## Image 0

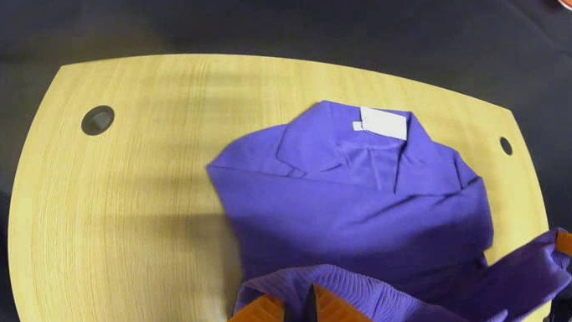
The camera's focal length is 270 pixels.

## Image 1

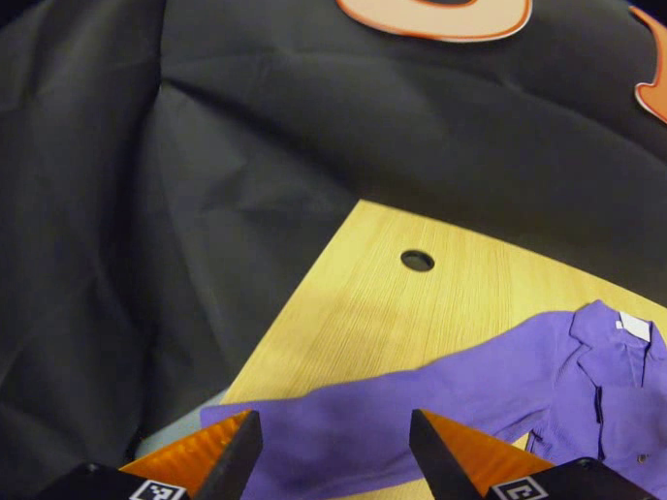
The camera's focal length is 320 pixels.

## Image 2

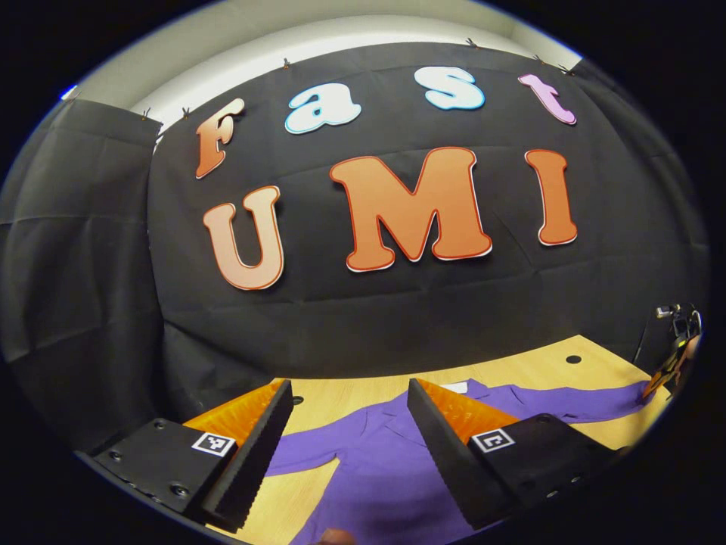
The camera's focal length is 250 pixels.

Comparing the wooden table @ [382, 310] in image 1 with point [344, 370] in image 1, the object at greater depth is the wooden table @ [382, 310] in image 1.
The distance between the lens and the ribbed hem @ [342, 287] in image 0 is 6 inches.
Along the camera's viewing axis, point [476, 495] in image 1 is 2 inches out.
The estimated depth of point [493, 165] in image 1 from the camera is 18 inches.
